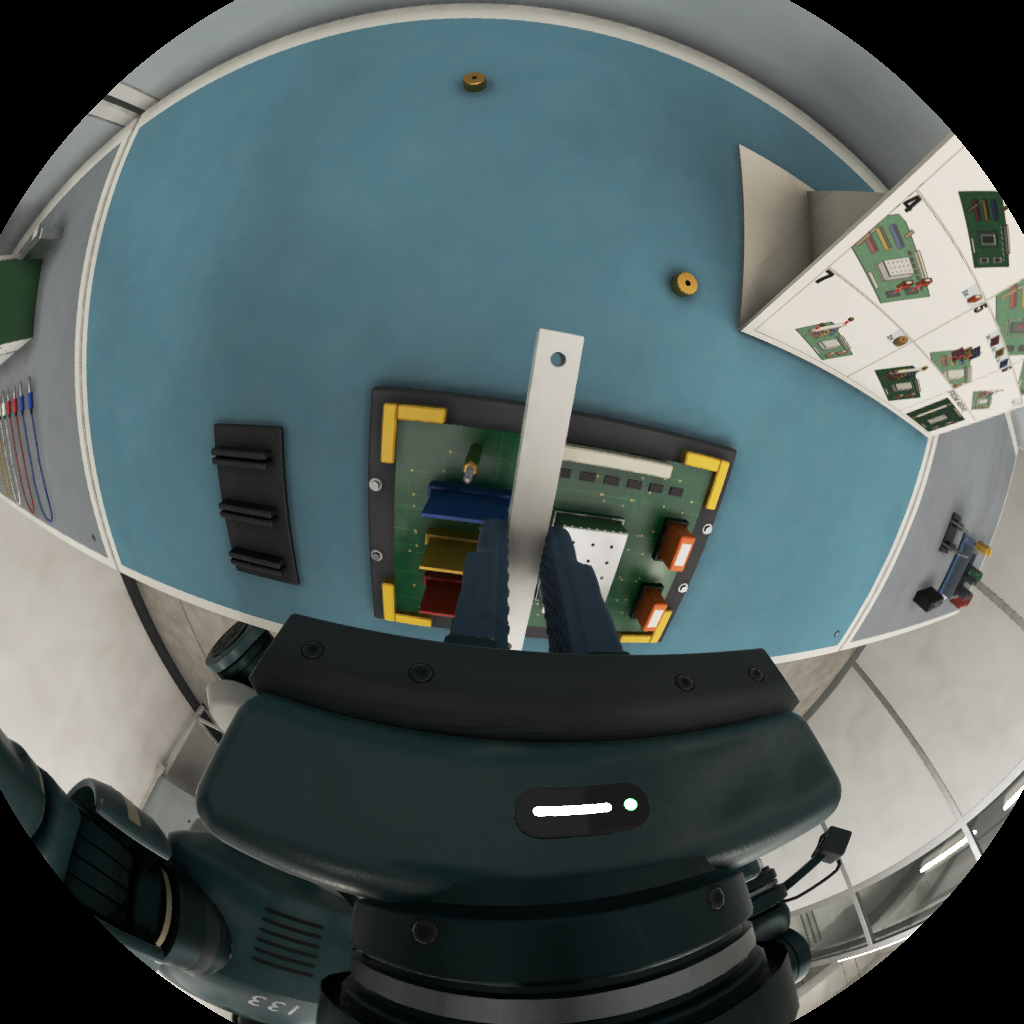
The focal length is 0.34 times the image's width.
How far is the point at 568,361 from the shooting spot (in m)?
0.11

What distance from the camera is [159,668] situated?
146.4 centimetres

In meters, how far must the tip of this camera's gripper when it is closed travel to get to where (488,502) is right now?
0.08

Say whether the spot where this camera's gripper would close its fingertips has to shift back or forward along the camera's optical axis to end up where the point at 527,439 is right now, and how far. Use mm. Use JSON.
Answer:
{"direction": "back", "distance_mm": 27}

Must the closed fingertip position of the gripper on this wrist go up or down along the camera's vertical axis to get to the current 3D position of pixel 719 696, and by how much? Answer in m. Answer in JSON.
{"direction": "down", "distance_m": 0.023}

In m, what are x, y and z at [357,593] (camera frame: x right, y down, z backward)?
(-0.142, 0.075, -0.295)

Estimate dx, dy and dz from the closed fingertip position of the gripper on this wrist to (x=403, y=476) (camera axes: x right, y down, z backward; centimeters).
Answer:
(-8.0, -3.8, -8.3)

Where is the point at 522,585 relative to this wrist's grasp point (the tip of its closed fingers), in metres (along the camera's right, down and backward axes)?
(0.000, 0.019, 0.002)

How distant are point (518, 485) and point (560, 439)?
2.3 cm

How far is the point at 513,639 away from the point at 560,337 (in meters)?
0.14

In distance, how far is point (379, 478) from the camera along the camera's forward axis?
240 mm

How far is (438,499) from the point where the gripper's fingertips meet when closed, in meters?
0.08

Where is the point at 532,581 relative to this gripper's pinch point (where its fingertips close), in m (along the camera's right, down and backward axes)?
(0.004, 0.017, 0.002)

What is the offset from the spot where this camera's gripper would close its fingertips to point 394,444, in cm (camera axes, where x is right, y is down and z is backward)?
(-8.3, -5.8, -6.9)

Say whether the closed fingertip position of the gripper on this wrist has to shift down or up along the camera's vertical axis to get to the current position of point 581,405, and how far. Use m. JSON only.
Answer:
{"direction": "up", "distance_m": 0.088}

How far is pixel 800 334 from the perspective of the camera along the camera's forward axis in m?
0.18

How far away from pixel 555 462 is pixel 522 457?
1.2cm

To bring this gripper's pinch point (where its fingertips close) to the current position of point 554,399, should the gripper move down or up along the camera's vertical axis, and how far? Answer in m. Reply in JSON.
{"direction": "up", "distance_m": 0.053}

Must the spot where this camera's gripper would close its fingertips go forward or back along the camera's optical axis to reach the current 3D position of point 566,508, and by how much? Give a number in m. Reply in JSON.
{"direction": "forward", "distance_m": 0.096}

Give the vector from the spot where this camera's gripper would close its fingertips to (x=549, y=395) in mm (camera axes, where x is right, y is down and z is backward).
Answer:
(8, -54, 34)
